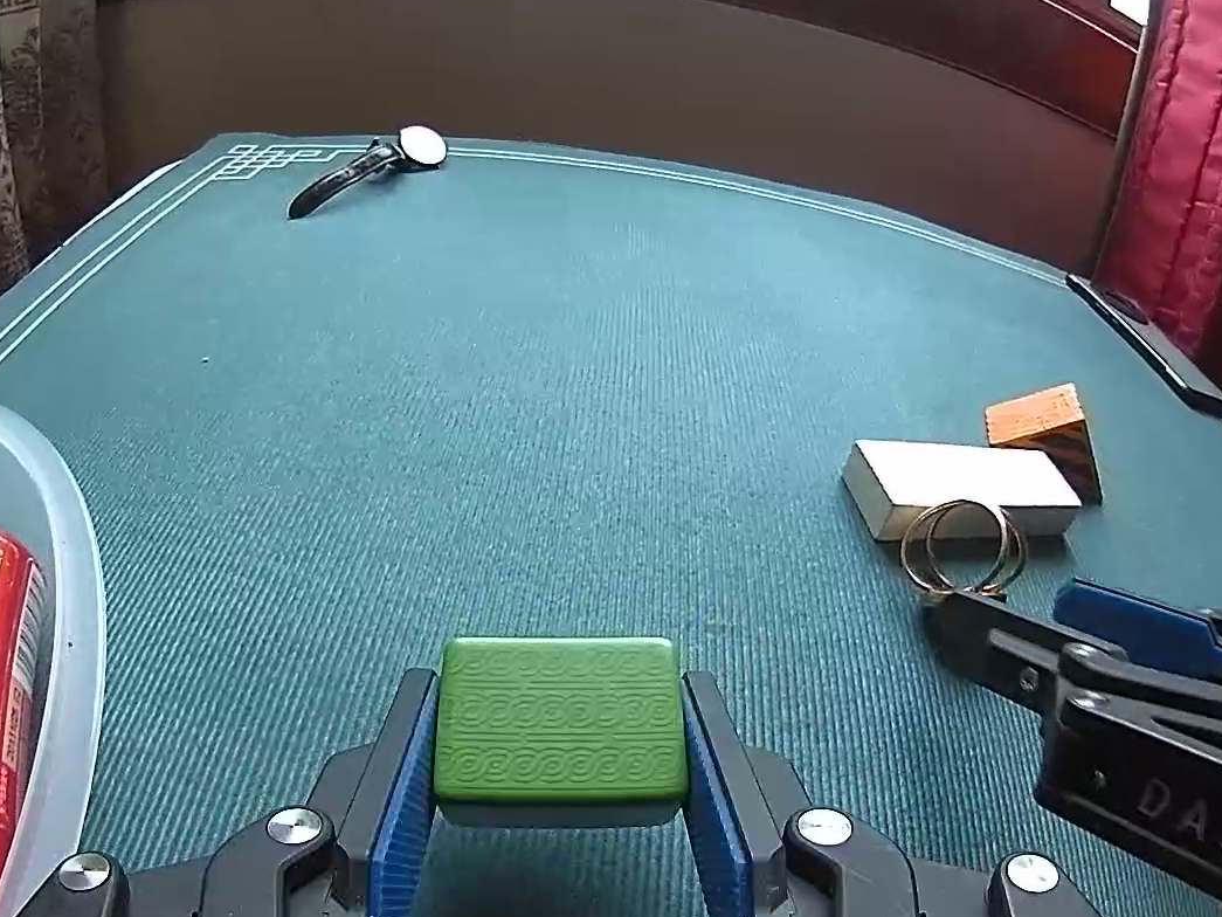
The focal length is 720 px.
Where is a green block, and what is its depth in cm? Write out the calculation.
Pixel: (536, 718)
Edge pixels: (436, 721), (682, 721)
Apparent span = 682 − 436 = 246 px
Real span ≈ 3.8 cm
Depth = focal length × real span ÷ apparent span = 720 × 3.8 ÷ 246 = 11.1 cm
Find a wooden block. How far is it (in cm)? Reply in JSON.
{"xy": [1049, 422], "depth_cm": 22.9}
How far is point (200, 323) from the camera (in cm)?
25.1
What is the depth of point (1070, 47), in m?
0.477
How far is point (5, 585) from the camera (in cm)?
12.1
